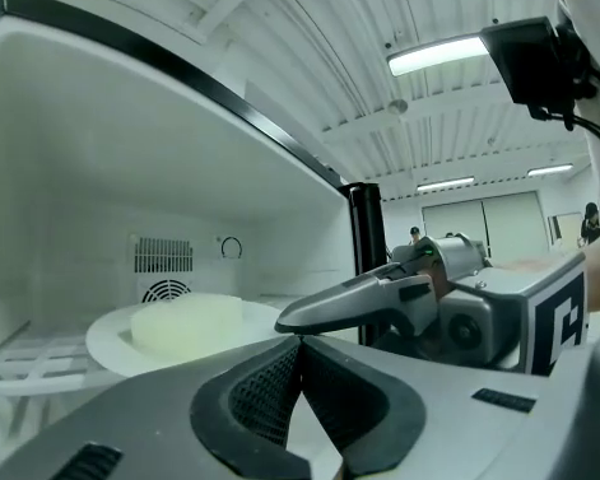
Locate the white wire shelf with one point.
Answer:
[21, 372]

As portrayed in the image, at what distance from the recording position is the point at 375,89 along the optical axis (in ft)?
8.820

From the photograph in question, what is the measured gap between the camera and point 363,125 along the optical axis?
3.383m

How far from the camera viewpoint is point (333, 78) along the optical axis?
251.7cm

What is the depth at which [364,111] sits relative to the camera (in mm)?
3228

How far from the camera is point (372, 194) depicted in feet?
1.096
